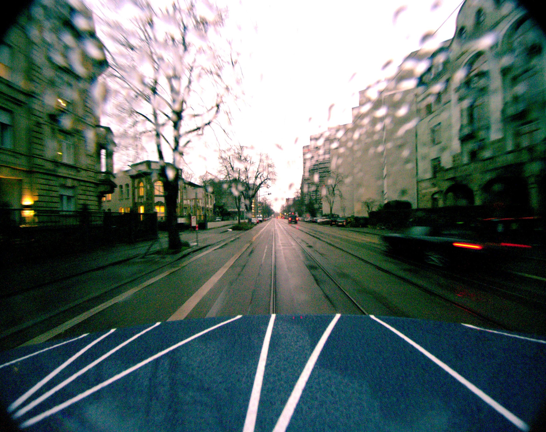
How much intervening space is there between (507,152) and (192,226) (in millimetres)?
28846

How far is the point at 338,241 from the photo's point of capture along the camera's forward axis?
1206 centimetres

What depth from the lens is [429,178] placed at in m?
21.0

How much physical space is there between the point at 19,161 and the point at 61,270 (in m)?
10.5

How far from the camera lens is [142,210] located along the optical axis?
27964 mm

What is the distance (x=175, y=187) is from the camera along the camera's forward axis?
878 centimetres

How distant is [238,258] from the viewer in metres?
8.12

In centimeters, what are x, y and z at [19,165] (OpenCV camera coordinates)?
(-1499, -309, 1129)

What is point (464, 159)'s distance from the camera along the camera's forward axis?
16.7 m

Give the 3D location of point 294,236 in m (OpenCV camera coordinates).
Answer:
(1.67, 1.50, 15.60)

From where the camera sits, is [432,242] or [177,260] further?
[177,260]

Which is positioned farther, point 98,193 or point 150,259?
point 98,193

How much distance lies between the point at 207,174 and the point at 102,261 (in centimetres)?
5388

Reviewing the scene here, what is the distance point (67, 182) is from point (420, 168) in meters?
33.0

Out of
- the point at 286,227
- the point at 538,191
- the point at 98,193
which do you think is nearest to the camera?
the point at 538,191

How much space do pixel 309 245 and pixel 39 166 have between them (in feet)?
57.4

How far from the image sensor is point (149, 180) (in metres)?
26.2

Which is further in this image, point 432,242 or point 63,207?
point 63,207

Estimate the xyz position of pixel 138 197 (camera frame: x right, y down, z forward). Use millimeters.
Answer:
(-19570, -2919, 27580)

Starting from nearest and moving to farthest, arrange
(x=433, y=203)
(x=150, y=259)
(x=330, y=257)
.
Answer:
1. (x=330, y=257)
2. (x=150, y=259)
3. (x=433, y=203)

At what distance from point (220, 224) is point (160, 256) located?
2276 centimetres

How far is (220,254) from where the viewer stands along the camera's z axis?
9.29m

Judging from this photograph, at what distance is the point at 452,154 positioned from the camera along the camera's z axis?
18202 mm
